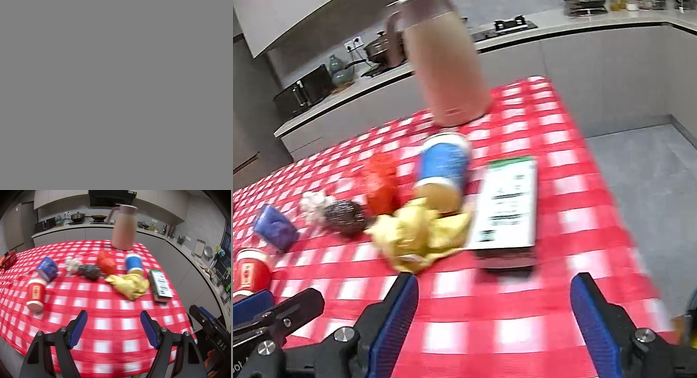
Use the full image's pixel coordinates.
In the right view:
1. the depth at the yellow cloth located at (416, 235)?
28cm.
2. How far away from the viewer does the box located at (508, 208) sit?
26cm.
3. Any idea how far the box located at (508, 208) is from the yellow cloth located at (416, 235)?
10cm.
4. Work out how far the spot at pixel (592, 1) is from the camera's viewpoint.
150cm.
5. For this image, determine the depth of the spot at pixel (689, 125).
139cm.
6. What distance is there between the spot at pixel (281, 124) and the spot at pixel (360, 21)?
114cm.
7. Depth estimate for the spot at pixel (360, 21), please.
191cm.
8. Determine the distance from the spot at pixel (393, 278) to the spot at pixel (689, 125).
194cm.
